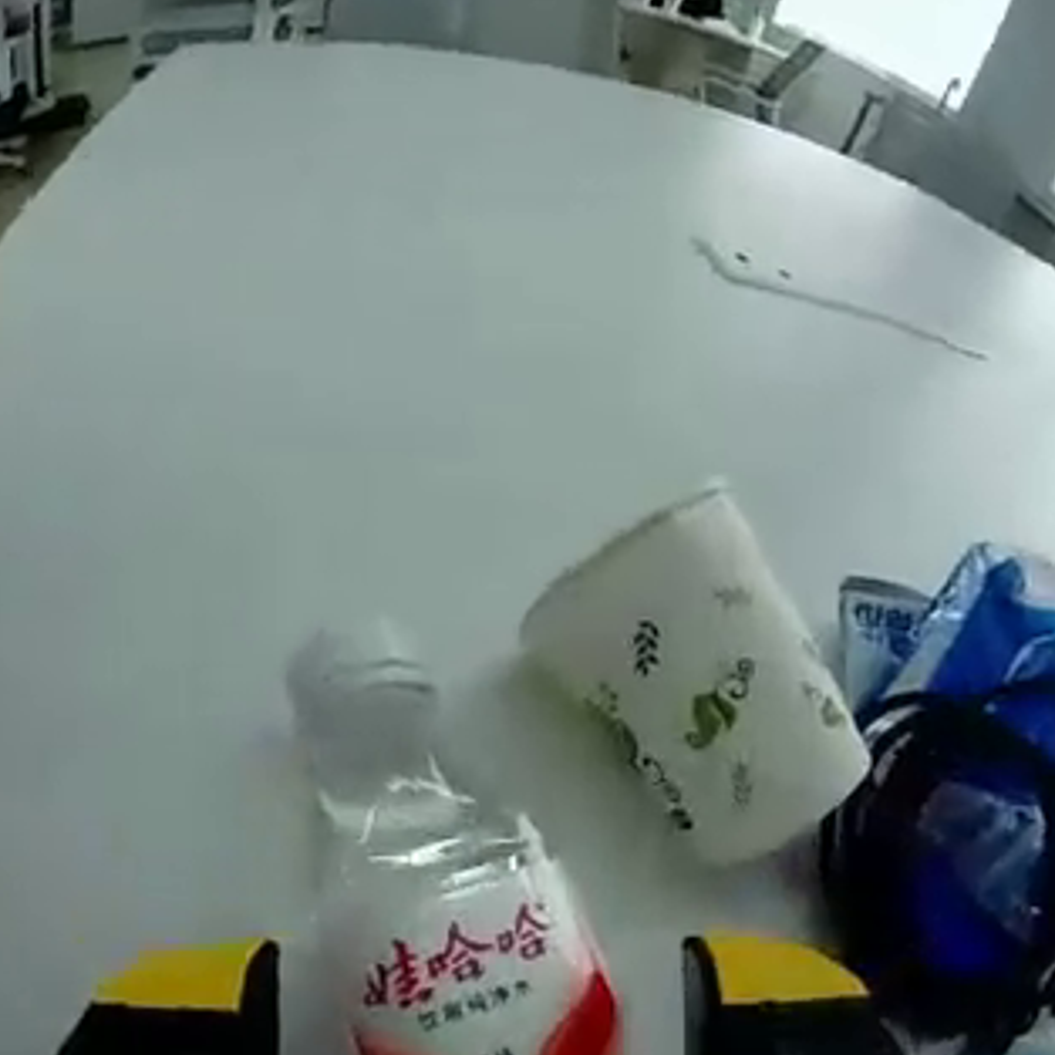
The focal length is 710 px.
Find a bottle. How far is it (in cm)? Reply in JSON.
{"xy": [473, 985], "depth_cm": 10.9}
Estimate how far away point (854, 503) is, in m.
0.292
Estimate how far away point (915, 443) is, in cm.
34.0
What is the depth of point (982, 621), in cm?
22.1
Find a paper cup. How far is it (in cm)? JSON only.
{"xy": [675, 638], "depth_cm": 15.4}
